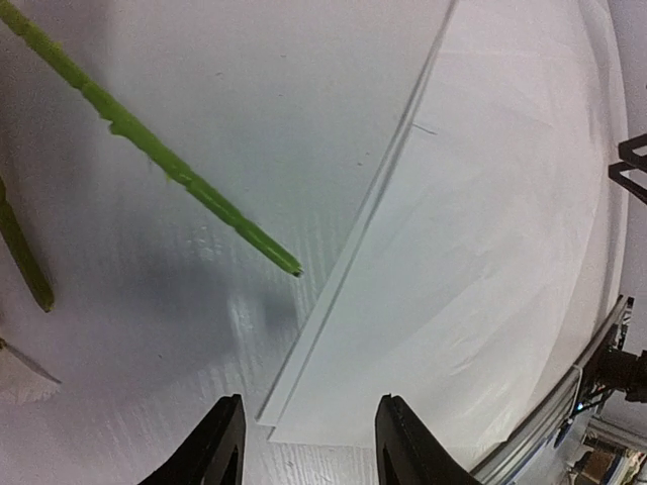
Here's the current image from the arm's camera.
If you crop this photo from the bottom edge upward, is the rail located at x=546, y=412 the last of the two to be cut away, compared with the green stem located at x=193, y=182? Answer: No
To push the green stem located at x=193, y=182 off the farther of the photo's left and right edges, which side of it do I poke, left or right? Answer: Left
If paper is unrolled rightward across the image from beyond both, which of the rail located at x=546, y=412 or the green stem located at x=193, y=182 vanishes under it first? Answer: The green stem
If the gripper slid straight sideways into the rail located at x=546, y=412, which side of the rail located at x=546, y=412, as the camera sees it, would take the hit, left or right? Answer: Left
